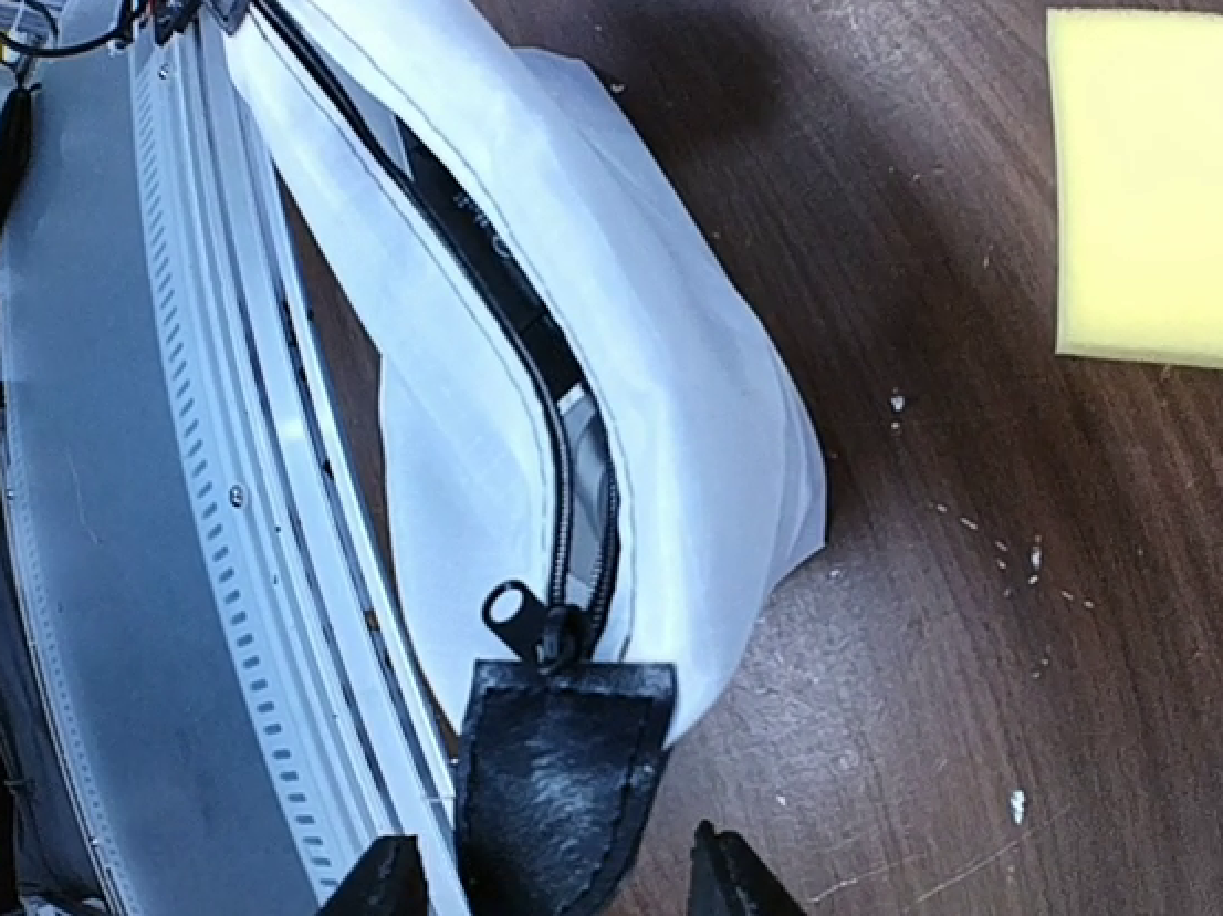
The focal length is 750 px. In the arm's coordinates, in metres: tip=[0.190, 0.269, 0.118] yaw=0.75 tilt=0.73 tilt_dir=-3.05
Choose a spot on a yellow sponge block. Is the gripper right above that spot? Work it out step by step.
Yellow sponge block: at (1144, 80)
Going straight down, the gripper lands at: (556, 870)
Error right in the picture: about 0.091 m
Error up in the picture: about 0.126 m
Picture right, in the arm's axes = (cos(yaw), sin(yaw)) = (cos(0.75), sin(0.75)) = (0.732, 0.682)
Picture up, in the arm's axes = (-sin(yaw), cos(yaw)) = (-0.682, 0.732)
Move = error right * picture right + error up * picture up = 0.091 * (0.732, 0.682) + 0.126 * (-0.682, 0.732) = (-0.019, 0.154) m
Goal = tip + move = (0.190, 0.269) + (-0.019, 0.154) = (0.171, 0.423) m
Length of the move = sqrt((-0.019)^2 + 0.154^2) = 0.155 m
Lined up (within 0.02 m)? 0.155 >= 0.02, so no
